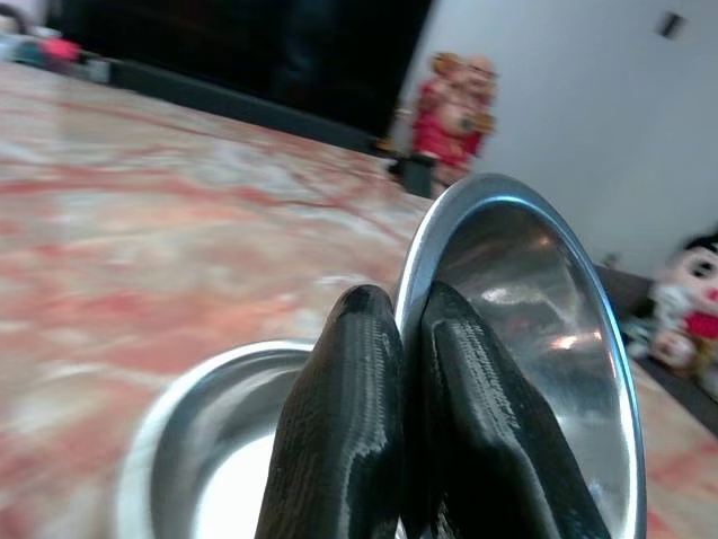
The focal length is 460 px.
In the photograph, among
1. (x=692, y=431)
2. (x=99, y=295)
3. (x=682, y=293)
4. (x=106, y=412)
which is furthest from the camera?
(x=682, y=293)

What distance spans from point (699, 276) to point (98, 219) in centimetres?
146.9

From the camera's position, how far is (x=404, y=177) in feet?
2.745

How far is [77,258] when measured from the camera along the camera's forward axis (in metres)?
0.343

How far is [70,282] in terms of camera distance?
0.319m

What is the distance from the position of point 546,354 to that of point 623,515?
56mm

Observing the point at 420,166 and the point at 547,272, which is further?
the point at 420,166

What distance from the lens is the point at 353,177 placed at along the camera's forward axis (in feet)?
2.560

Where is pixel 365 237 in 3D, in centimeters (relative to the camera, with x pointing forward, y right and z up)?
(56.4, 0.9, 4.0)

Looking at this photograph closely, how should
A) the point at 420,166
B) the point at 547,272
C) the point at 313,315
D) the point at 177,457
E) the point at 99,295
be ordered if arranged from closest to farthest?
the point at 547,272
the point at 177,457
the point at 99,295
the point at 313,315
the point at 420,166

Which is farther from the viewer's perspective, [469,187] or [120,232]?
[120,232]

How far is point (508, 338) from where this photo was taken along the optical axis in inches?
6.61

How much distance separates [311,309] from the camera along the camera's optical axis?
38.7cm

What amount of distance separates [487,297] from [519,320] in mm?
17

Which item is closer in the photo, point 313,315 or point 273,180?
point 313,315

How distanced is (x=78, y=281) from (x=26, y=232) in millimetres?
73

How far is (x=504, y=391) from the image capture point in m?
0.062

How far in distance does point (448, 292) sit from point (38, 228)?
38.6cm

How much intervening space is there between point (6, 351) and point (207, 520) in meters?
0.157

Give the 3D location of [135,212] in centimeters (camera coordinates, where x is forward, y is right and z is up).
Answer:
(43.0, -21.1, 5.4)

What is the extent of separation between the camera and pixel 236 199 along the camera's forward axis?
0.531 m

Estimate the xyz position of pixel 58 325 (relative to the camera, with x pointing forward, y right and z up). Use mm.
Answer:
(282, -187, -35)

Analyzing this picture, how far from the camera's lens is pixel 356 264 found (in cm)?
49.0
